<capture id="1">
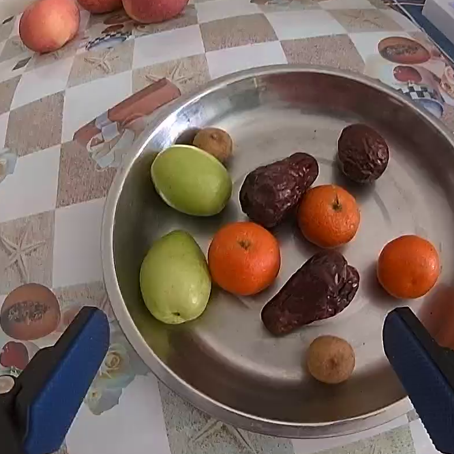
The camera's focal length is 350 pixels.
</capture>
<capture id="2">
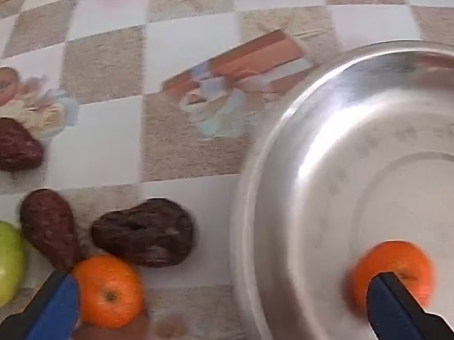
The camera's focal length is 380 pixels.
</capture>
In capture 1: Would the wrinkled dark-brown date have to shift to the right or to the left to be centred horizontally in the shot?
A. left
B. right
A.
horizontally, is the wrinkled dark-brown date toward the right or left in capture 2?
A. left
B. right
A.
